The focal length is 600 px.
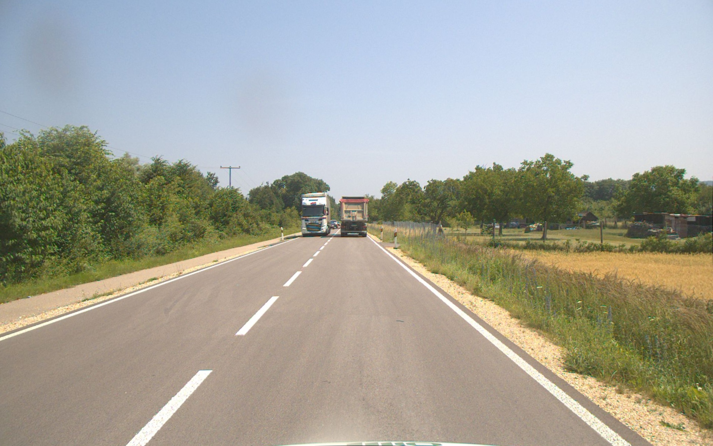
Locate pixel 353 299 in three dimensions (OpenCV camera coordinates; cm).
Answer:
(-18, 151, 1184)

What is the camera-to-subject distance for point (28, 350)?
7546mm

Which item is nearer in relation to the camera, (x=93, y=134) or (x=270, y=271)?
(x=270, y=271)

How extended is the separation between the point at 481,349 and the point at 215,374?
3184 millimetres

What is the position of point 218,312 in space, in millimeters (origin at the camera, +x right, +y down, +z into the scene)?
(-2500, 1524, 10383)

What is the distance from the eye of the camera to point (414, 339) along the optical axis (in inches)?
308

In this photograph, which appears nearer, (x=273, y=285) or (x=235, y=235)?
(x=273, y=285)

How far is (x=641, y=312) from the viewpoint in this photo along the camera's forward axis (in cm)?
809

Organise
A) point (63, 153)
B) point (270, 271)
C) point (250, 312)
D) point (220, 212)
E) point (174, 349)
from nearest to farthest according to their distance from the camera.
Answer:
1. point (174, 349)
2. point (250, 312)
3. point (270, 271)
4. point (63, 153)
5. point (220, 212)

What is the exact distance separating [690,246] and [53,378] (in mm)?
35831

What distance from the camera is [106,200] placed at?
24181mm

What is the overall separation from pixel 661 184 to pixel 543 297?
68157 millimetres

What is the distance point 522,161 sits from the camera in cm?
6541

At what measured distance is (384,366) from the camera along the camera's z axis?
631 centimetres

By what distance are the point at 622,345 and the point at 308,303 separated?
5500mm

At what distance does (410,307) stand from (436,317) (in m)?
0.99

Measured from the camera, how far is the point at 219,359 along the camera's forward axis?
6666 mm

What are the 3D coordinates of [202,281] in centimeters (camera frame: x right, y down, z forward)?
(-422, 157, 1582)

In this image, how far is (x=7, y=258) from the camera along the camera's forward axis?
640 inches

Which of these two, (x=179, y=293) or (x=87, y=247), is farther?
(x=87, y=247)

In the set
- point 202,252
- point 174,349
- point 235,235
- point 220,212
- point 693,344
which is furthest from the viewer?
point 235,235

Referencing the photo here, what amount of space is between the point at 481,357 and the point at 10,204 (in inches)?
536

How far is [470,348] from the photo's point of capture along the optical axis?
7.33 metres
